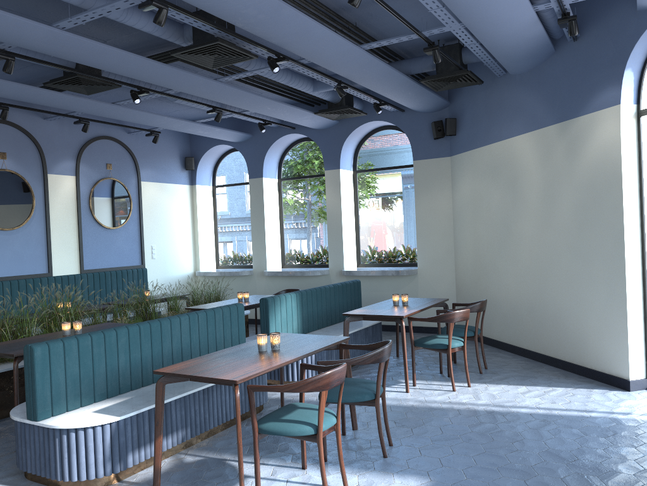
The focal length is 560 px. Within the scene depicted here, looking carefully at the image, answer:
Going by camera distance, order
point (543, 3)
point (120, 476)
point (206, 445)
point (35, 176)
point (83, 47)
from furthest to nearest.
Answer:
1. point (35, 176)
2. point (83, 47)
3. point (543, 3)
4. point (206, 445)
5. point (120, 476)

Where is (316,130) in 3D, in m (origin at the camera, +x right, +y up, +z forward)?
(-0.11, 1.92, 9.57)

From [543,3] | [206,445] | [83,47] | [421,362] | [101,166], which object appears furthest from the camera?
[101,166]

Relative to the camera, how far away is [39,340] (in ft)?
16.5

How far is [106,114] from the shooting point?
305 inches

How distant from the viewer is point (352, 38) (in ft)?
21.1

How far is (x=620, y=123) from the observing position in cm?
523

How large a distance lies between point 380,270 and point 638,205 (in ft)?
13.5

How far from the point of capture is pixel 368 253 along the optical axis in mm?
9710

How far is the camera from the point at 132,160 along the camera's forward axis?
32.0 feet

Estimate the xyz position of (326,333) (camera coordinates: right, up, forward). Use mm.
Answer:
(40, -1044, 6499)

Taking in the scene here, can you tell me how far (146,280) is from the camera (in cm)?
986

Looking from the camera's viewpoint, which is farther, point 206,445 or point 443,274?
point 443,274

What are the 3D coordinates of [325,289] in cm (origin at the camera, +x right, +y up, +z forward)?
(3, -58, 694)

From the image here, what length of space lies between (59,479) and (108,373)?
0.78 m

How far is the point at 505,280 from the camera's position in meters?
7.17

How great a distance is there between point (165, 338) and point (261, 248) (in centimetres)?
566

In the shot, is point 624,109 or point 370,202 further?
point 370,202

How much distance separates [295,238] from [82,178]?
3.77 metres

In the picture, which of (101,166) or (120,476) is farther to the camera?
(101,166)

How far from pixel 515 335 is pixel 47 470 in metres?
5.38

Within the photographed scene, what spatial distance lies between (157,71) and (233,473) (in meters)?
4.21

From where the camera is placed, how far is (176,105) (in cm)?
958
